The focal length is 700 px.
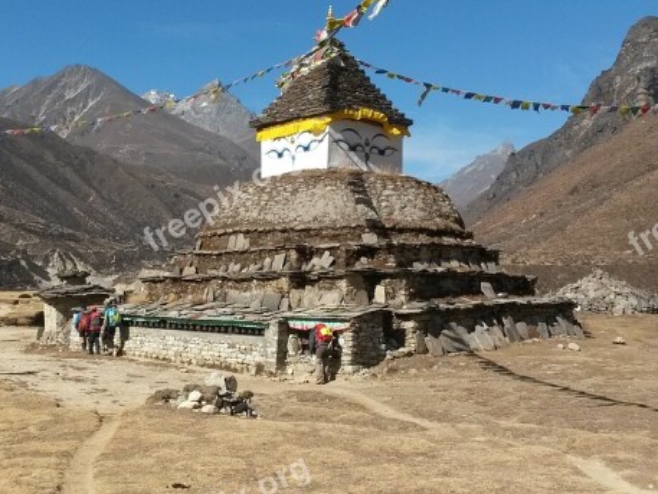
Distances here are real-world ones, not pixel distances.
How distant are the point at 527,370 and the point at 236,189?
12047 mm

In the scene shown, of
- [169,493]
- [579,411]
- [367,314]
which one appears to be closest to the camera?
[169,493]

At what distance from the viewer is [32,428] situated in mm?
9758

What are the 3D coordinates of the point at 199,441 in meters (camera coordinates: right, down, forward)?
(-1.72, 2.57, 9.18)

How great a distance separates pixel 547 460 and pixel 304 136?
1605 cm

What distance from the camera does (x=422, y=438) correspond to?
9.85 meters

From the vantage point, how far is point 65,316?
75.5 feet

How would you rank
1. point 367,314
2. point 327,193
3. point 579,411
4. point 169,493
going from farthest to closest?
point 327,193, point 367,314, point 579,411, point 169,493

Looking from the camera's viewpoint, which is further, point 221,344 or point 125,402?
point 221,344

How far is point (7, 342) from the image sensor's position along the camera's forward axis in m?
25.3

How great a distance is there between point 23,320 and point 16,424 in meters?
24.9

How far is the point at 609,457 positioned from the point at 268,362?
9.20 metres

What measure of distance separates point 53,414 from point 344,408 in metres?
4.89

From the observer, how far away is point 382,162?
2391cm

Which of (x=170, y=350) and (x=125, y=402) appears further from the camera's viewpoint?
(x=170, y=350)

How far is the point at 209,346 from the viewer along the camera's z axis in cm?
1828

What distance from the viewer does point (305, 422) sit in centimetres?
1106

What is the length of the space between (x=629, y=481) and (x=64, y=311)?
19.4 metres

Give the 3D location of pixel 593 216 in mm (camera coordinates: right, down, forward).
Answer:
(25074, -2887, 70055)

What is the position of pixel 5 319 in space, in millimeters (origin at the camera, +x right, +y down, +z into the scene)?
(-15569, 3459, 32553)

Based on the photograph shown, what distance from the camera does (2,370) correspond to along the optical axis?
55.5 ft

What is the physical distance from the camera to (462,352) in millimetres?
18198

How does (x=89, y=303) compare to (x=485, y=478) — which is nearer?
(x=485, y=478)
